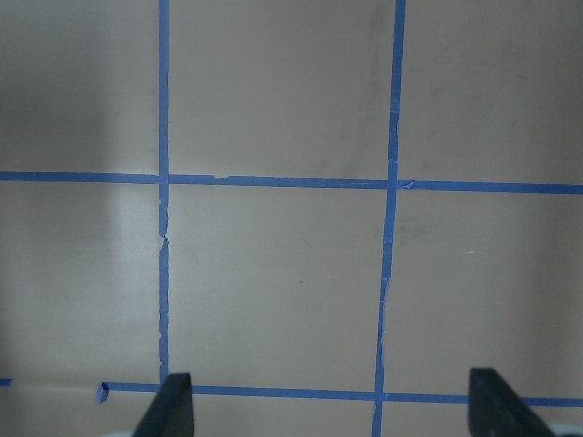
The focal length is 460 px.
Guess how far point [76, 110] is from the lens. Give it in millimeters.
478
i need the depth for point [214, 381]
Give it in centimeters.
51.2
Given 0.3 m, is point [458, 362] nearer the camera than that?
nope
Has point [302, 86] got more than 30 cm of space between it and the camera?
yep
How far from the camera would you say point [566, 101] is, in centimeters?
46.2
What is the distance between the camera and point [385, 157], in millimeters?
475
